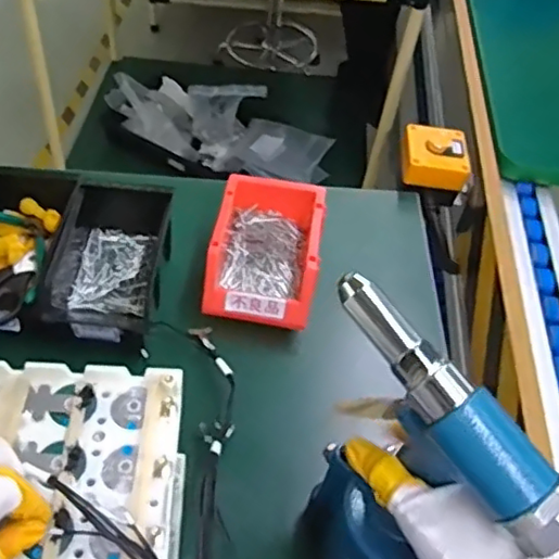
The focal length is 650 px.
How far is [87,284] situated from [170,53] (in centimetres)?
231.3

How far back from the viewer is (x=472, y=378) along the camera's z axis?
77.0 centimetres

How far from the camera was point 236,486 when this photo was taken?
59.7 cm

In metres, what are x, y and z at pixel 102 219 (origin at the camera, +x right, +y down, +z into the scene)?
(-0.216, -0.073, 0.771)

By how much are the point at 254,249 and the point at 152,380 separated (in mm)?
277

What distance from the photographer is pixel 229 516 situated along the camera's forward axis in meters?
0.58

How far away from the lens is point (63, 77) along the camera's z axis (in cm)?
248.8

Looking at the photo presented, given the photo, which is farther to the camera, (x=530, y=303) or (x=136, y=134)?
(x=136, y=134)

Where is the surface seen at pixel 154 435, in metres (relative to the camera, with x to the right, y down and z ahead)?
(-0.085, 0.105, 0.439)

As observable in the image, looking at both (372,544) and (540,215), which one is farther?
(540,215)

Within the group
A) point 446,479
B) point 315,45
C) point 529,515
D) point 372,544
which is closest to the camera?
point 529,515

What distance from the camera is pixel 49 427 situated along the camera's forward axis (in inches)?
17.18

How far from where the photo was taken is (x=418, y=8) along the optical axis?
129.6 centimetres

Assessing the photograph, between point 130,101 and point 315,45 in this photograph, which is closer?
point 130,101

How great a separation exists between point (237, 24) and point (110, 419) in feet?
8.08

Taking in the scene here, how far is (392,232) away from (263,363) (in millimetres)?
262

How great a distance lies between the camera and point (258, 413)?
2.105 ft

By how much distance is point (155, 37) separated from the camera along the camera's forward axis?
2703 millimetres

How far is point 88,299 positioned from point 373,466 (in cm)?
39.7

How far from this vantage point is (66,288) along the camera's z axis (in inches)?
27.06

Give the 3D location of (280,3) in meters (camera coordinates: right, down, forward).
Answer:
(0.000, -1.054, 2.449)

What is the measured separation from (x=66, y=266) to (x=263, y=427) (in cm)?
27.7

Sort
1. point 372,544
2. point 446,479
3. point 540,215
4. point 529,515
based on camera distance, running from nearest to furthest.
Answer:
point 529,515 → point 446,479 → point 372,544 → point 540,215
